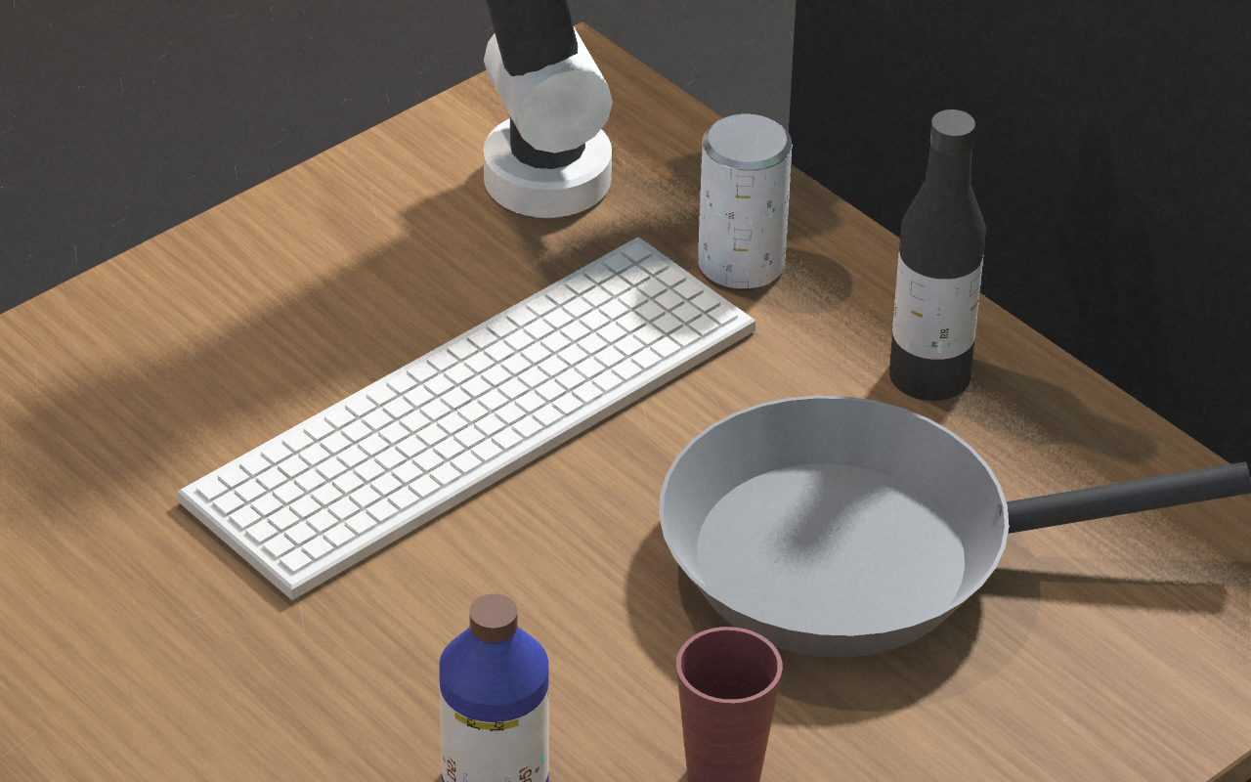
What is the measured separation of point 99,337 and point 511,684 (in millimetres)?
575

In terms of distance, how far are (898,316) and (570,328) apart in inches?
9.61

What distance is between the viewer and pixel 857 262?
280.3 centimetres

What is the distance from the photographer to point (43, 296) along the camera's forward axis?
275.8 centimetres

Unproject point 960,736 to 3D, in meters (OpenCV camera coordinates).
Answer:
(0.221, 0.228, 2.436)

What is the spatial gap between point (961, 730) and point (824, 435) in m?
0.28

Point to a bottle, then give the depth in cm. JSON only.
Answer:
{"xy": [939, 270], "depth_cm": 260.5}

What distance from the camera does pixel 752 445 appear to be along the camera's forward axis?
2.61 m

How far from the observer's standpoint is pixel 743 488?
8.552ft

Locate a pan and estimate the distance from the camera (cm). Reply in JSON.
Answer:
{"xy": [863, 520], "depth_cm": 258.4}

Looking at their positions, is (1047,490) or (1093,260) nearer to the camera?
(1047,490)

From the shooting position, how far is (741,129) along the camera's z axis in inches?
107.28

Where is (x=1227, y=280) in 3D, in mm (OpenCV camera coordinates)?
(483, -89, 2961)

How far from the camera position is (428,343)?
272.5 centimetres

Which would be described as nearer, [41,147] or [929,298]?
[929,298]

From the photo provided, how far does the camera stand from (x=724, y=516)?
101.76 inches

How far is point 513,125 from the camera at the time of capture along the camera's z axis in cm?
282.0

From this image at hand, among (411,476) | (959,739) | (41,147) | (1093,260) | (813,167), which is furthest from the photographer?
(41,147)

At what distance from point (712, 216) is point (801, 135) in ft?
1.97
